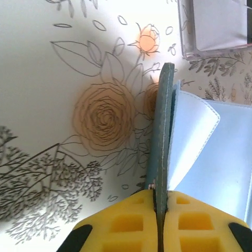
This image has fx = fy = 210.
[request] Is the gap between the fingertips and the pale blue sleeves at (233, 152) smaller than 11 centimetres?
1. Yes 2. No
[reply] 1
